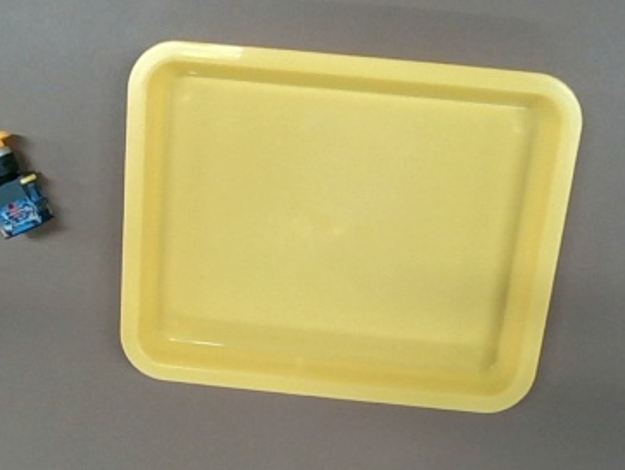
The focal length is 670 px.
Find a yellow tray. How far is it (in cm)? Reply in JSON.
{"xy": [349, 222], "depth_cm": 53.5}
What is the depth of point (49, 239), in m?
0.553
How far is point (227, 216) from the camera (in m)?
0.539
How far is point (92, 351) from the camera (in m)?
0.574
